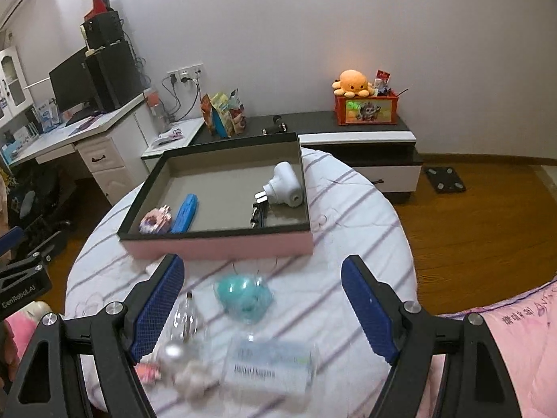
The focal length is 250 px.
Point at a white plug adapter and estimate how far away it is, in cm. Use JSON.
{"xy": [284, 184], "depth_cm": 36.1}
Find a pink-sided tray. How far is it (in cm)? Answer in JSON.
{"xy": [226, 246], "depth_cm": 31.5}
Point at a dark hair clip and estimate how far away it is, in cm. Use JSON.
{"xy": [257, 214], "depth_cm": 36.9}
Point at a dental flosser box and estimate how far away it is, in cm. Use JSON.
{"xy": [268, 365], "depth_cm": 18.9}
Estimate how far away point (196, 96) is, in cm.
142.5
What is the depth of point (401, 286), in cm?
25.0
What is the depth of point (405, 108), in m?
1.292
